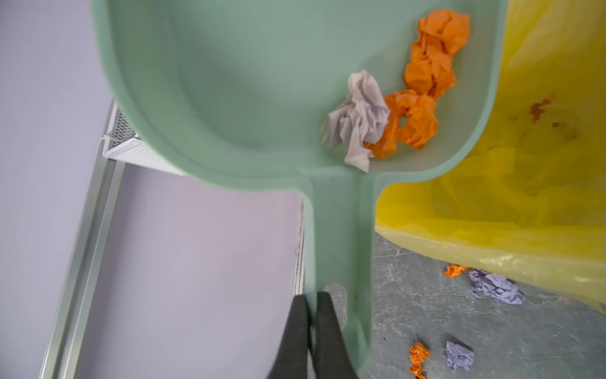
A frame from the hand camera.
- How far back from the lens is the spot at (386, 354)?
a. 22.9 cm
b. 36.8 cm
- b
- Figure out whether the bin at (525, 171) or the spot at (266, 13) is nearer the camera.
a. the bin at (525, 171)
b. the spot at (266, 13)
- b
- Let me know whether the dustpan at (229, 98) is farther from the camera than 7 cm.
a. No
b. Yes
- b
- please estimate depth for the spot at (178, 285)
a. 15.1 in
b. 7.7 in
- a
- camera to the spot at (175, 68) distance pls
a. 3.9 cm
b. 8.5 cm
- b
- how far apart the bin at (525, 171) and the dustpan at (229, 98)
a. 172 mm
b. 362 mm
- b
